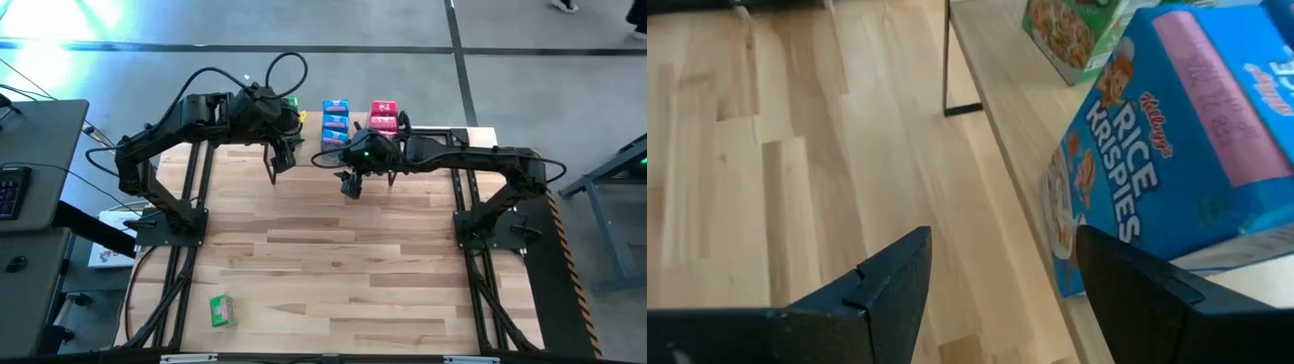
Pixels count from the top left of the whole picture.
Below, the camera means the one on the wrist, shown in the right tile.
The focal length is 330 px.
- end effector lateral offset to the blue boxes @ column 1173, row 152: Right by 4.3 centimetres
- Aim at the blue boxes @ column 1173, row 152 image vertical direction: Up
